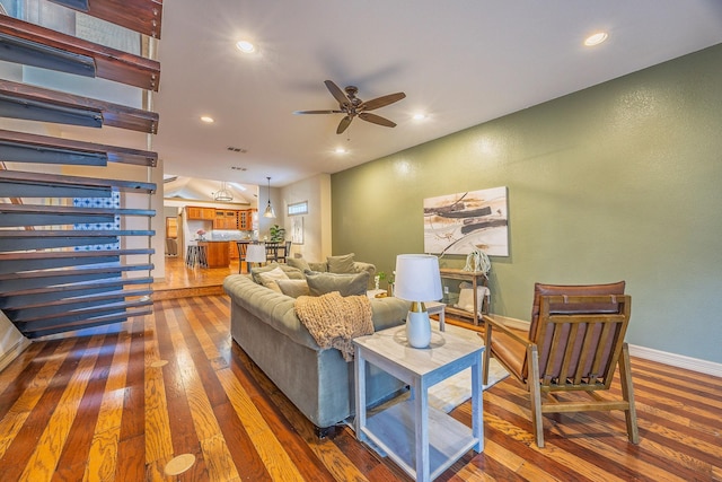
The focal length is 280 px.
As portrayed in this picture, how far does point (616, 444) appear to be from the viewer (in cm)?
164

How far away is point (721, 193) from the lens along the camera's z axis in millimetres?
2389

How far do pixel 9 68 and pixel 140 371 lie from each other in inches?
136

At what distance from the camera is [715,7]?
6.63ft

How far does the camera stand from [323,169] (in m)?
6.62

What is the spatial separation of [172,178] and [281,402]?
9599 millimetres

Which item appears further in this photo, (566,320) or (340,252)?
(340,252)

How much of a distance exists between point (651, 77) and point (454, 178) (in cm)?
219

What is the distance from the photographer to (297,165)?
244 inches

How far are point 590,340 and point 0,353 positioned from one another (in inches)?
191

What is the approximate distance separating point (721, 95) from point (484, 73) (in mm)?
1899

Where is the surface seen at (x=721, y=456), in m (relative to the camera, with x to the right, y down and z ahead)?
(1.95, 1.16, 1.53)

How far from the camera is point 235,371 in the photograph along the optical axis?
8.43 feet

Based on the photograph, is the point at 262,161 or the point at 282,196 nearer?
the point at 262,161

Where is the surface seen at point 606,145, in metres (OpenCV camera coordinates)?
(2.54, -0.99, 2.94)

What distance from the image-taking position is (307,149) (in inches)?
200

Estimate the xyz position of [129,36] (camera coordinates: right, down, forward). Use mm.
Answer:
(-2069, -1822, 2527)

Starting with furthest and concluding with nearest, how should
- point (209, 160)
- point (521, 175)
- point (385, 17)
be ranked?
point (209, 160)
point (521, 175)
point (385, 17)

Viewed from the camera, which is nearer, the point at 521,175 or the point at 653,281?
the point at 653,281

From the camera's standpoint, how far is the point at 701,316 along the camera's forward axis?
8.16 feet

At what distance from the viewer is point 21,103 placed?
163cm

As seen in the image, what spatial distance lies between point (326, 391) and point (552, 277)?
9.82 ft

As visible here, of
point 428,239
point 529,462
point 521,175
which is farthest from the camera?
point 428,239
